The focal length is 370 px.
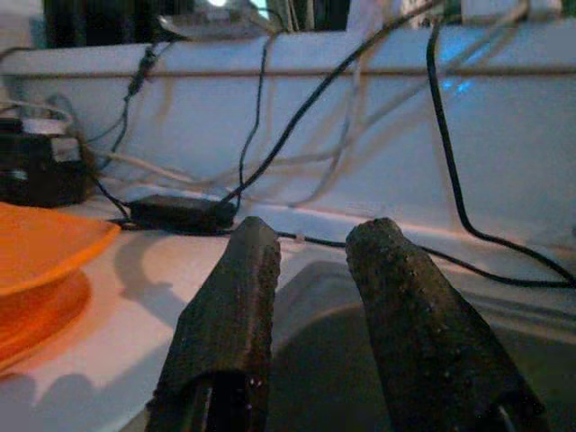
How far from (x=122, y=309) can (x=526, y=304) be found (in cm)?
34.4

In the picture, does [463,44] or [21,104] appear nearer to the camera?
[463,44]

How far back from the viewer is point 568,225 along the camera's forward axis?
0.336 meters

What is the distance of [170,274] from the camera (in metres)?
0.352

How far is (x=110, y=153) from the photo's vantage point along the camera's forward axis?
1.848ft

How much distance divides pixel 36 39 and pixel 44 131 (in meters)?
0.284

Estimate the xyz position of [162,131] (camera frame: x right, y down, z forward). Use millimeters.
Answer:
(-183, -117, 524)

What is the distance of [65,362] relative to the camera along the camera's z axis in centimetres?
22.4

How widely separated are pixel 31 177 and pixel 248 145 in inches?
12.80

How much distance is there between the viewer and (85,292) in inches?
11.03

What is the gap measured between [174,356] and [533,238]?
39.0 centimetres

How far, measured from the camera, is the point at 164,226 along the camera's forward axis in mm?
467

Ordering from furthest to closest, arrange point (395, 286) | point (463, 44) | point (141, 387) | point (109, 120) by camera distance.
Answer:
1. point (109, 120)
2. point (463, 44)
3. point (141, 387)
4. point (395, 286)

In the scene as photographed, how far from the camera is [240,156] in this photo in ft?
1.535

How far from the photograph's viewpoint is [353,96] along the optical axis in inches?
15.25

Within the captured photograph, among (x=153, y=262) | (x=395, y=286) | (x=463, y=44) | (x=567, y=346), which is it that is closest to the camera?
(x=395, y=286)

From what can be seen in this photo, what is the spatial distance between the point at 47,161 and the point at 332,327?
1.585 feet

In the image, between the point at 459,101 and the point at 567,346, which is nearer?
the point at 567,346

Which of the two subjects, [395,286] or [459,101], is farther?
[459,101]

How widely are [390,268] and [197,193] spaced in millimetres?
454

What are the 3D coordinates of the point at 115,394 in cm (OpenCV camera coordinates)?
(-9.6, 10.2, 20.1)

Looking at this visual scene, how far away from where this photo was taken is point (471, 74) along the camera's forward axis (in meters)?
0.337

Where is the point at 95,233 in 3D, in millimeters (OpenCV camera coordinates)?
(-154, 17, 288)
